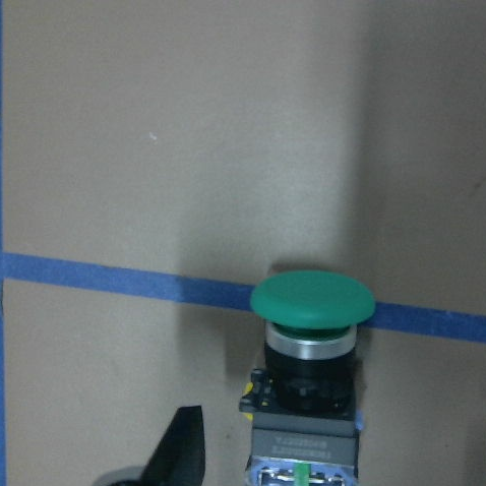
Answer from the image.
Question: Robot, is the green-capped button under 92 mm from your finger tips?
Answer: Yes

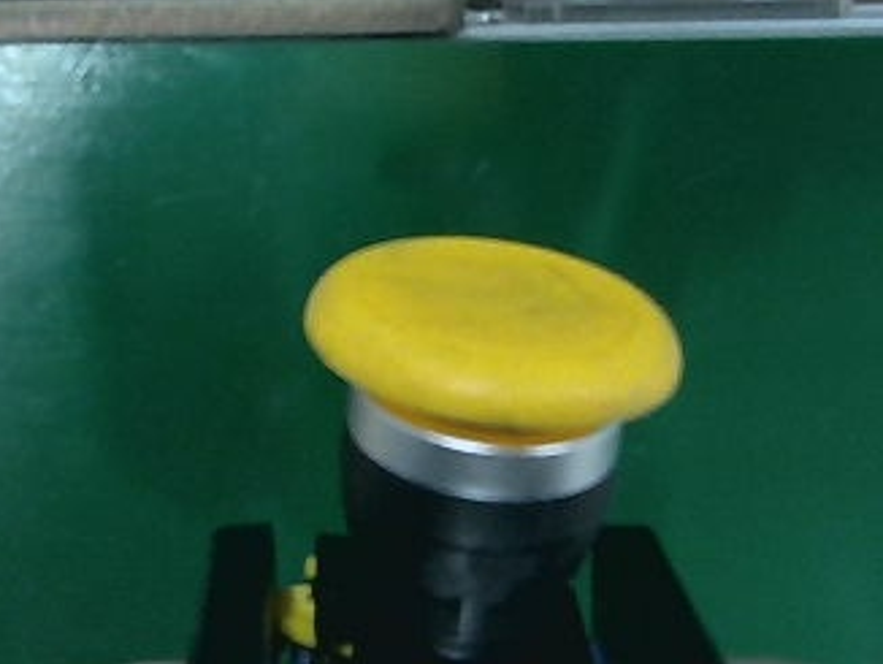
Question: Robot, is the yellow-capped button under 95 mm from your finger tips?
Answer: Yes

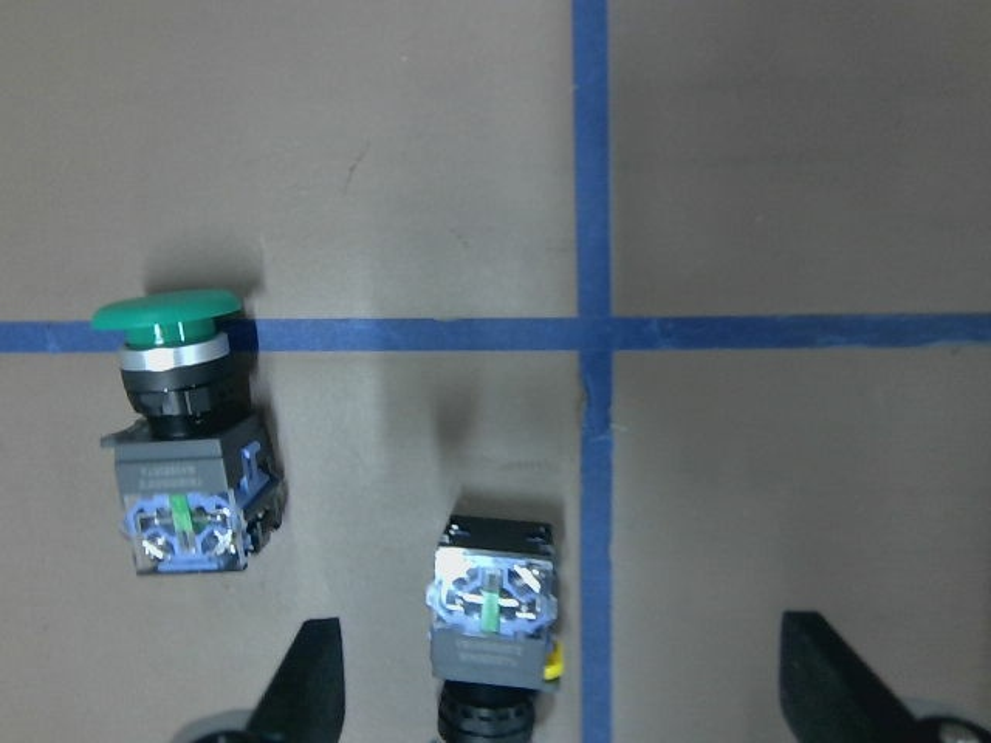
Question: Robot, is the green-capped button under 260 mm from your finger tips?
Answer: Yes

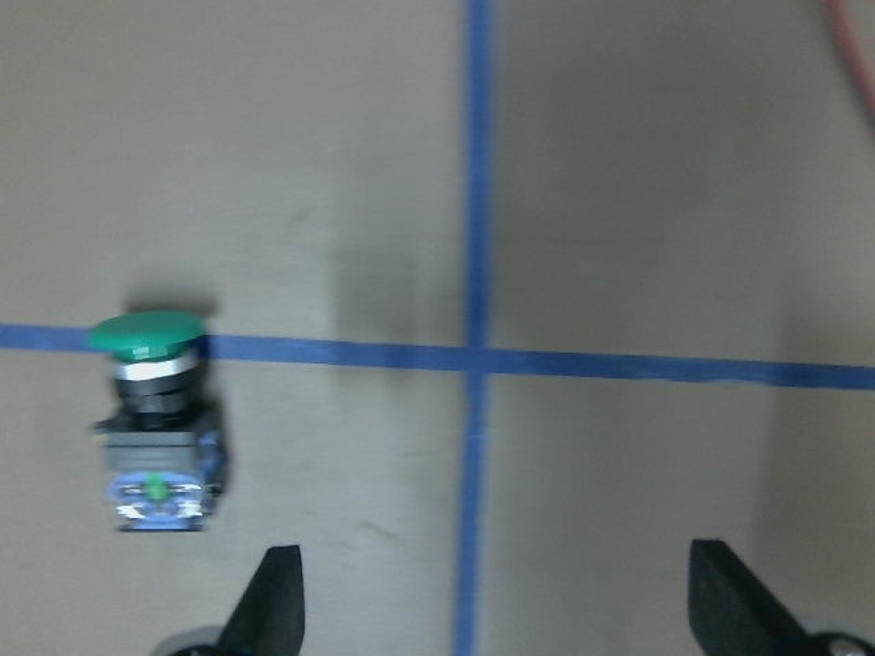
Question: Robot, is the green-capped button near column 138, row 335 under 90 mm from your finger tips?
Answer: No

